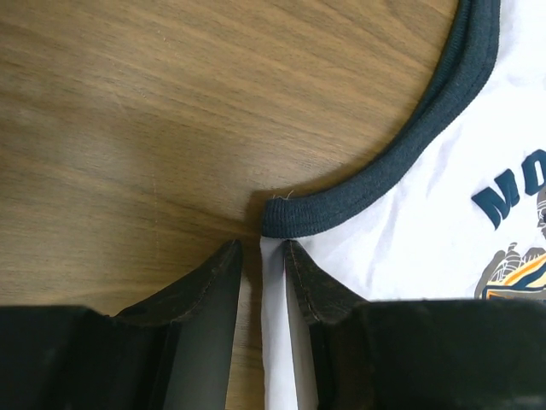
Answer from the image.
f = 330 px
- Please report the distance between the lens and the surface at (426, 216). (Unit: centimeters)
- I'd say 18.1 centimeters.
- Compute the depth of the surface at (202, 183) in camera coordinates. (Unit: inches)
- The camera is 5.6 inches from the surface at (202, 183).
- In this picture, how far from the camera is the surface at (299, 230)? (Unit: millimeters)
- Close to 156 millimeters.
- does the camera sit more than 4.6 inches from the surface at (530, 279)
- Yes
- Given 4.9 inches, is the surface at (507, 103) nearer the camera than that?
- No
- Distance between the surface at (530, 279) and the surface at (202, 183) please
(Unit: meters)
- Estimated: 0.218 meters.
